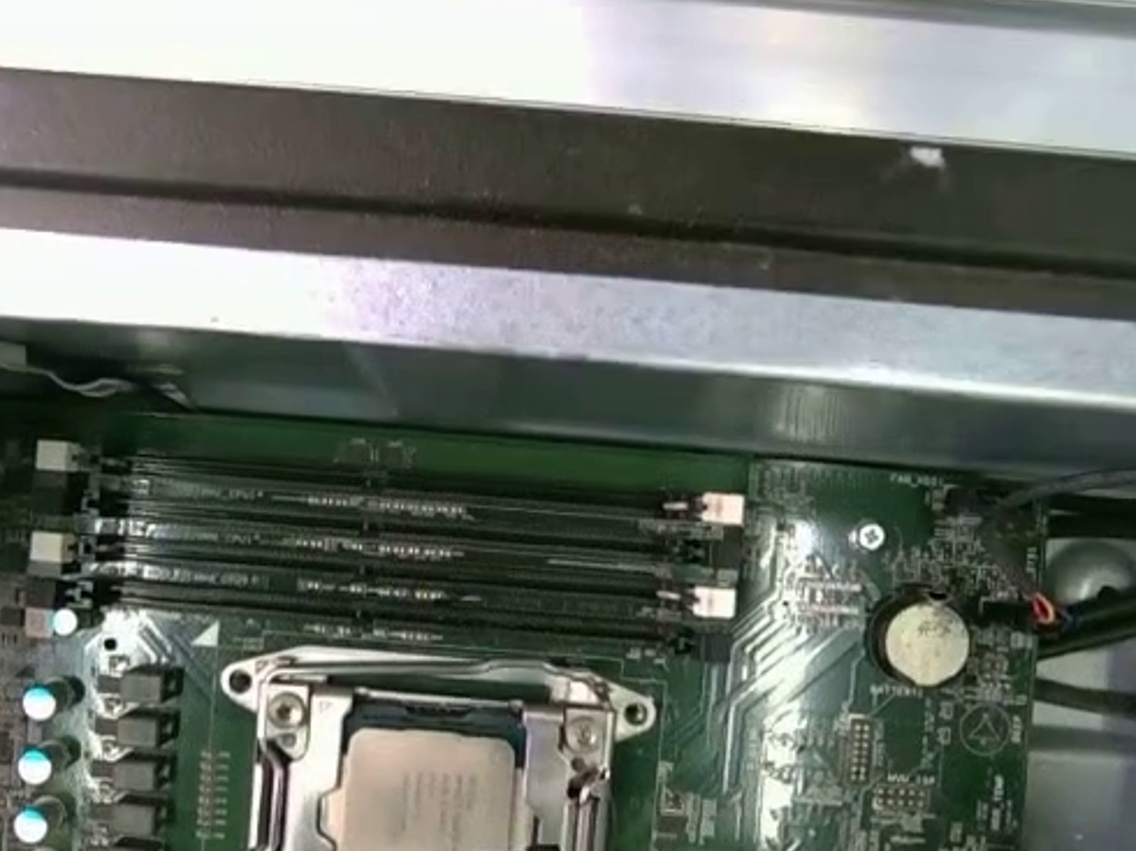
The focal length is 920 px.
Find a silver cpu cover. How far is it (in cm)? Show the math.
Pixel: (406, 768)
Edge pixels: (254, 798), (606, 822)
Span in pixels = √((606 - 254)² + (822 - 798)²) = 353 px
Actual span ≈ 8.2 cm
Depth = focal length · actual span / span in pixels = 920 · 8.2 / 353 = 21.4 cm
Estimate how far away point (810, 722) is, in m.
0.219
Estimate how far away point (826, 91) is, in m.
0.243
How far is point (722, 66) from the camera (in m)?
0.243
